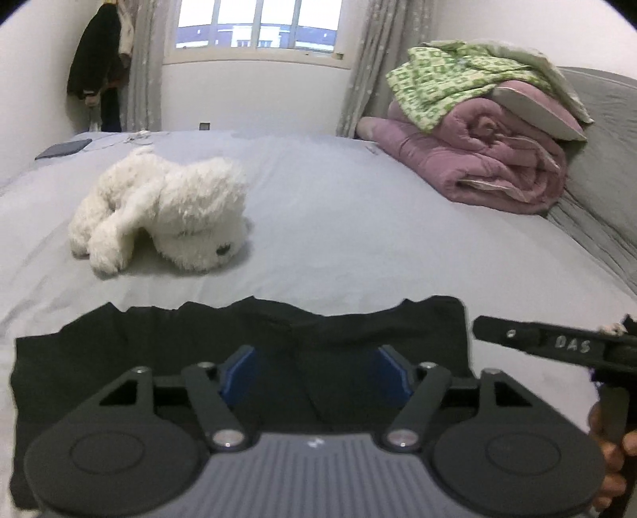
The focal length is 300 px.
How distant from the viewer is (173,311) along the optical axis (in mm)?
261

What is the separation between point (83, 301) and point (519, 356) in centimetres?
48.6

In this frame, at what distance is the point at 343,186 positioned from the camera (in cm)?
62.0

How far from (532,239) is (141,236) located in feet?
2.55

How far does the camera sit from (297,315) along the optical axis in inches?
11.03

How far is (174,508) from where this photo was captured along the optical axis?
0.04 m

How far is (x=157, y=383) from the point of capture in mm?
82

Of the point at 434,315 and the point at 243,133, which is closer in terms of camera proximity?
the point at 434,315

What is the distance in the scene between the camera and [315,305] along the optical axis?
0.30 meters

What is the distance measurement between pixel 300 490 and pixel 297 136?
1.18 m

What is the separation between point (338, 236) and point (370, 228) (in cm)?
6.9

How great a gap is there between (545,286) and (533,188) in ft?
1.60

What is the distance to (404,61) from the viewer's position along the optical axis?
1627mm

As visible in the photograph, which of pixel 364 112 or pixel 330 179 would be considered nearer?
pixel 330 179

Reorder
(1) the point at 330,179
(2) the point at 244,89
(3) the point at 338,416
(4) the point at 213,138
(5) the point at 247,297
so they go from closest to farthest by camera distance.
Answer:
(3) the point at 338,416, (5) the point at 247,297, (1) the point at 330,179, (4) the point at 213,138, (2) the point at 244,89

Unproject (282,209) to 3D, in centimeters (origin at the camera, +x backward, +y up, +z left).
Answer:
(-48.2, 11.8, 5.6)

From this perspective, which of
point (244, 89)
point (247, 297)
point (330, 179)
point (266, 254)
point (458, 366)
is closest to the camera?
point (458, 366)

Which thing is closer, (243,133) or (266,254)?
(266,254)

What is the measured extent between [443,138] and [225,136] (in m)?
0.76

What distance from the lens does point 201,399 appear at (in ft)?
0.24

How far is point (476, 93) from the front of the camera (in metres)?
0.59

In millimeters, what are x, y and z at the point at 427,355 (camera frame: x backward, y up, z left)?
(-254, -69, -103)

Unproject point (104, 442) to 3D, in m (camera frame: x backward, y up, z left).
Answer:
(-0.051, -0.039, 0.052)
